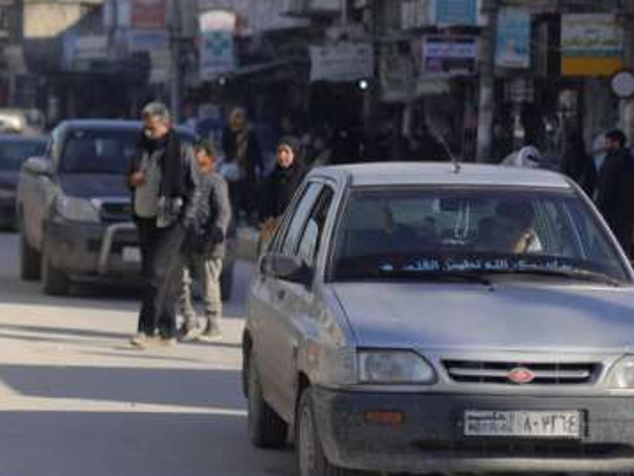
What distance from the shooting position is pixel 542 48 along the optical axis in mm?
36848

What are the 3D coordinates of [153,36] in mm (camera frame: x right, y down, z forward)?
(-4559, -5626, 59125)

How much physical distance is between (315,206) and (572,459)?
2.49m

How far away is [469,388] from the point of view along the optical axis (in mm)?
8839

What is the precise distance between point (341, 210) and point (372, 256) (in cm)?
34

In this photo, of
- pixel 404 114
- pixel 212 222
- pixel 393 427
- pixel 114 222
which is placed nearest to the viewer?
pixel 393 427

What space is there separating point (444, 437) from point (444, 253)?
1415mm

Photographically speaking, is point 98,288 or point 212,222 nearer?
point 212,222

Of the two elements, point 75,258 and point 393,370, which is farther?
point 75,258

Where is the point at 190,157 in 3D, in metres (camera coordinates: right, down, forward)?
(-1.00, -0.64, 16.89)

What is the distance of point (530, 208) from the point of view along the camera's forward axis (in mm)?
10263

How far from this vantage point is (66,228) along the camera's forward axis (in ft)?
69.7

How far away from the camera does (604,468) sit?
892cm

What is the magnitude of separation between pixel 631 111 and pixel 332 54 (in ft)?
44.8

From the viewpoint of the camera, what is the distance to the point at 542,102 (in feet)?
127

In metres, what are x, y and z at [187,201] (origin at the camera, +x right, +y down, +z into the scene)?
(-1.02, -0.29, 16.76)

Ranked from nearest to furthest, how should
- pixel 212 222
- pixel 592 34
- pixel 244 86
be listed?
pixel 212 222, pixel 592 34, pixel 244 86

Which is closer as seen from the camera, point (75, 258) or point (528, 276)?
point (528, 276)

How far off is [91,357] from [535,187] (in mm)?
6595

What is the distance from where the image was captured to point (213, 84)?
57.4 metres

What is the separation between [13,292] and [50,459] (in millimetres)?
11751

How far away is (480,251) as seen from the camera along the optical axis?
1006cm

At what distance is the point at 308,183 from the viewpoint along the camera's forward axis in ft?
37.5
